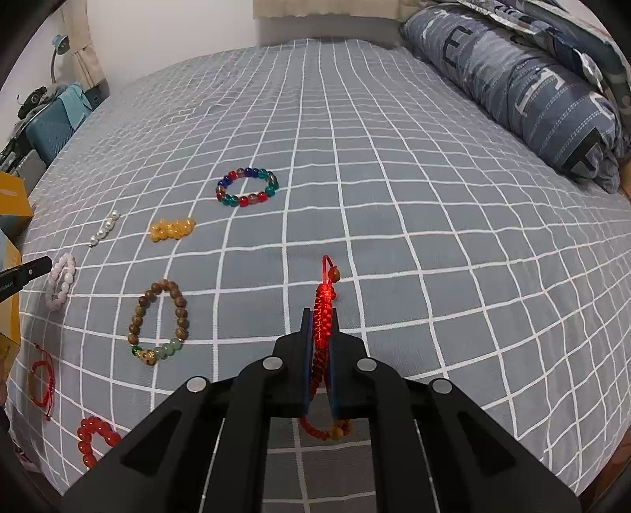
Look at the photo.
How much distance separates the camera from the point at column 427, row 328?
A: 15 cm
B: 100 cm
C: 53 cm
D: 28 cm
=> A
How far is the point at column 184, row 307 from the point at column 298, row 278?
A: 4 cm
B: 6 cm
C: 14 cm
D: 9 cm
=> D
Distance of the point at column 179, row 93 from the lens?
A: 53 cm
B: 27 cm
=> A
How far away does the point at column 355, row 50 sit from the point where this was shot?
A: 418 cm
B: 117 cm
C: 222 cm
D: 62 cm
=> D
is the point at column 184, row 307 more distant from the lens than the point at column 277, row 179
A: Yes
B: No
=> B
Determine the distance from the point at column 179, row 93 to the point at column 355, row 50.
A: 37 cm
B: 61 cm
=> B
